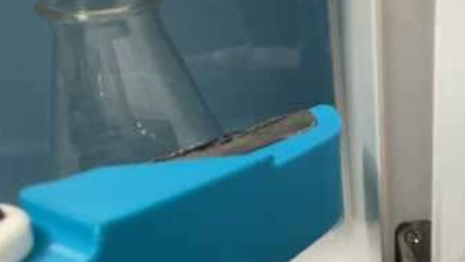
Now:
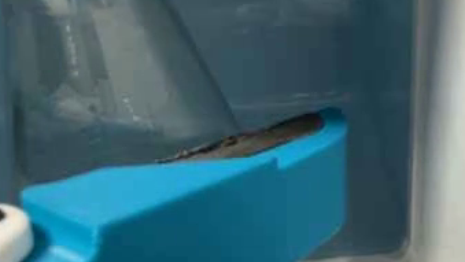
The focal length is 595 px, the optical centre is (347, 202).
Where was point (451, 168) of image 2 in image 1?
[358, 142]
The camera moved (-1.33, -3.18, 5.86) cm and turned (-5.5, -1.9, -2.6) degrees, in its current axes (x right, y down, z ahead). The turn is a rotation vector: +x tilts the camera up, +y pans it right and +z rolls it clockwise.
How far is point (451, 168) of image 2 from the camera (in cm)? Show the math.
Match in image 1: (358, 142)
Lens distortion: small
Without the rotation = (358, 142) rotated by (5.5, 1.9, 2.6) degrees = (382, 84)
Disparity in y = 84 - 168 = -84 px
Pixels from centre = 84 - 202 = -118 px
Depth = (focal length · move down - pixels from centre · move ahead) / disparity = (595 · (-3.18) - (-118) · 5.86) / (-84) = (-1892.1 - (-691.48)) / (-84) = -1200.62 / (-84) = 14.3 cm
